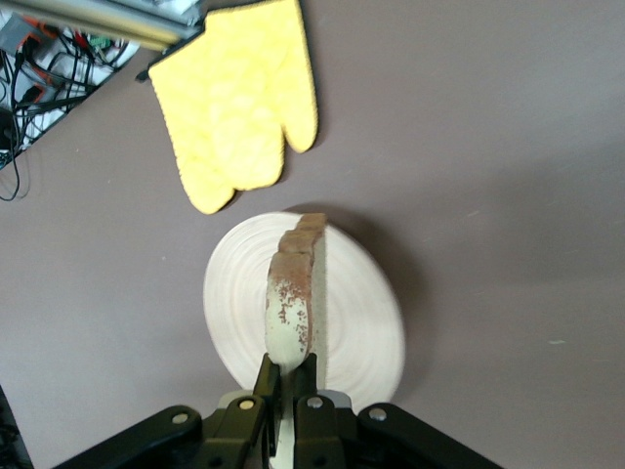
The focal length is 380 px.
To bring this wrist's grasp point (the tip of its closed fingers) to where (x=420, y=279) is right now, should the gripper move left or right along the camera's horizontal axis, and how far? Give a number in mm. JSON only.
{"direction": "right", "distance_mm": 134}

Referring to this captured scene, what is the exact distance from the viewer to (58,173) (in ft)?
2.515

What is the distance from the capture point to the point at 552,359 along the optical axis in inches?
15.25

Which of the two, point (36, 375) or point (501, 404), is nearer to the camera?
point (501, 404)

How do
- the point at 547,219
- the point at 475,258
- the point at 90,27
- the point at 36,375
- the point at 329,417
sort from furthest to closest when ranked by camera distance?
the point at 36,375
the point at 90,27
the point at 475,258
the point at 547,219
the point at 329,417

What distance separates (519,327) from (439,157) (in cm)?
19.8

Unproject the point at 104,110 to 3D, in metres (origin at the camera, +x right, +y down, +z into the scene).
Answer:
(-0.366, -0.217, 0.650)

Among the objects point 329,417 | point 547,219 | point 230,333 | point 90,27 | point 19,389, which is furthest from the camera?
point 19,389

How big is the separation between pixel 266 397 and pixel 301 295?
0.041 metres

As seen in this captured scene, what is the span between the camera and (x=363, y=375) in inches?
18.58

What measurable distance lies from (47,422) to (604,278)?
1.370 metres

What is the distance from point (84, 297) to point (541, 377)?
859 mm

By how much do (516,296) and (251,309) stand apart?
0.338 m

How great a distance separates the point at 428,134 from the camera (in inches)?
15.69

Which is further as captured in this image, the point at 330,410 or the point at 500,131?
the point at 500,131

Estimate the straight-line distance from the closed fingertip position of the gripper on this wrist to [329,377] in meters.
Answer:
0.370

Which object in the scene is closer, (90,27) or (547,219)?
(547,219)

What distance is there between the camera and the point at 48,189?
2.624 ft

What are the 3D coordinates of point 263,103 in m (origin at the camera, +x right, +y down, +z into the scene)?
(-0.065, -0.166, 0.472)

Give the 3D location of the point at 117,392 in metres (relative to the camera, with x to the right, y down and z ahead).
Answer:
(-0.444, 0.352, 0.844)

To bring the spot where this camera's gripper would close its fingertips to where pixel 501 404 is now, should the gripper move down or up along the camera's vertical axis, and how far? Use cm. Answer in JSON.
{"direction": "down", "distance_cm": 13.0}

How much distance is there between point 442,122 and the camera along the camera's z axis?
389mm

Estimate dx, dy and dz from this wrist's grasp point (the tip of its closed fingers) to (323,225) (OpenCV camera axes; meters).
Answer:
(0.016, -0.066, 0.053)

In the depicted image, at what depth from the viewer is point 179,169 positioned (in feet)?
1.936

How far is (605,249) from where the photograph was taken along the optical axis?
34.4 centimetres

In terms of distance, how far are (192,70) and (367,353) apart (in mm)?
437

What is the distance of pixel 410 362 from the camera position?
47.1 centimetres
